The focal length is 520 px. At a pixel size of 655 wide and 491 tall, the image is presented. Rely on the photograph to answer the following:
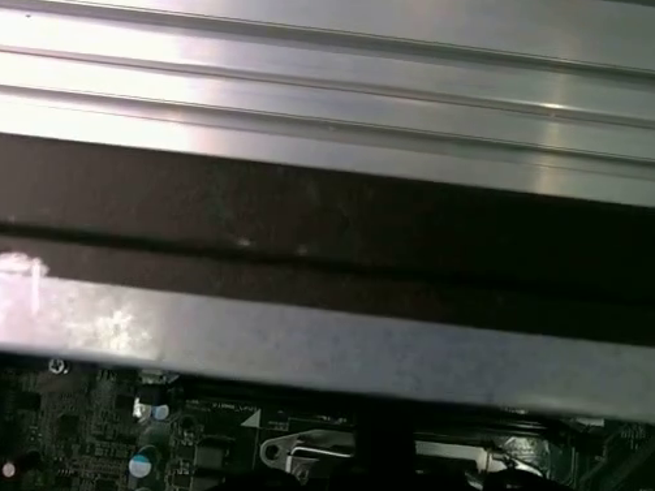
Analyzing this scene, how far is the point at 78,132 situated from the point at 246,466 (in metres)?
0.16

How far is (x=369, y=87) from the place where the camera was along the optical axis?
0.23 m

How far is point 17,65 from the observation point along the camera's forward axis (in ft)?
0.78

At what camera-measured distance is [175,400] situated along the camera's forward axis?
0.19 metres

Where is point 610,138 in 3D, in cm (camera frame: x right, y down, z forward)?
(13.0, -4.9, 23.0)

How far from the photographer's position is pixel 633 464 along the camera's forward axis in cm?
18.9

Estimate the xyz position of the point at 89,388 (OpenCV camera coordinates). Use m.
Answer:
(-0.088, 0.053, 0.196)

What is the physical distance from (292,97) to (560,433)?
178 mm

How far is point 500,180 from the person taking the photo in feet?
0.76

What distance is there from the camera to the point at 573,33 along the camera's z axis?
0.757 ft

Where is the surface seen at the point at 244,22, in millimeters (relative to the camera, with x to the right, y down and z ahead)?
(-38, -101, 233)

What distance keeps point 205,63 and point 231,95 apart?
0.02 meters

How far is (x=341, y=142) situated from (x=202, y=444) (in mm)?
138

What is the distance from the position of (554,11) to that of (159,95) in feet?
0.61

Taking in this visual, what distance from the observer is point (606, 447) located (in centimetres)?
19.0

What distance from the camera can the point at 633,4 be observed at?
231 millimetres

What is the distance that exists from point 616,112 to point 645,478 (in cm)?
15.5

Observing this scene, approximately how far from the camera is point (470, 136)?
0.760 ft
